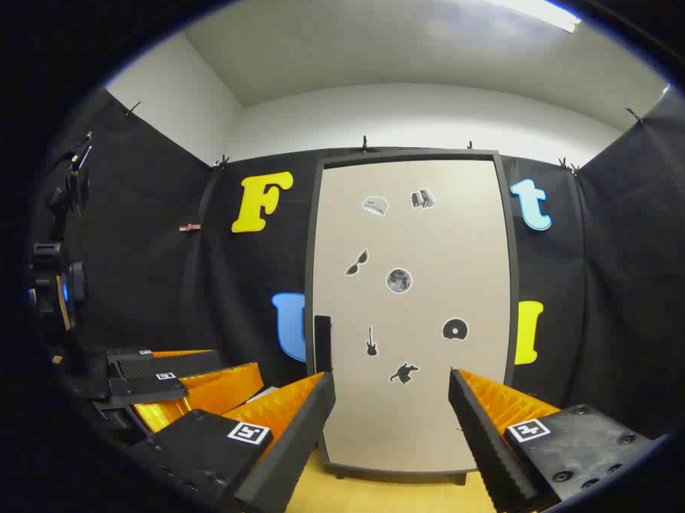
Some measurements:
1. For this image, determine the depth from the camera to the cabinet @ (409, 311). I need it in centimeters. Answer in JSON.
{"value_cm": 37.2}
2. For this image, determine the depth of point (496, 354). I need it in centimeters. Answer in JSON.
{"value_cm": 30.5}
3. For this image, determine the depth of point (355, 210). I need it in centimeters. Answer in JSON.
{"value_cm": 44.6}
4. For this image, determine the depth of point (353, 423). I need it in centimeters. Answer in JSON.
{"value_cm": 35.9}
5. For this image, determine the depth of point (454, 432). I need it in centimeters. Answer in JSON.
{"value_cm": 29.3}
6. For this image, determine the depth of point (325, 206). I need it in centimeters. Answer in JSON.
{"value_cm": 47.1}
